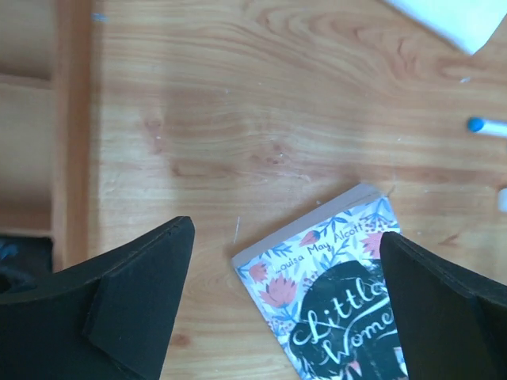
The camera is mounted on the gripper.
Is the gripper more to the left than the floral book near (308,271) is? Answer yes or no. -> yes
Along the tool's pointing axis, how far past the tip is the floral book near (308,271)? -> Roughly 46 mm.
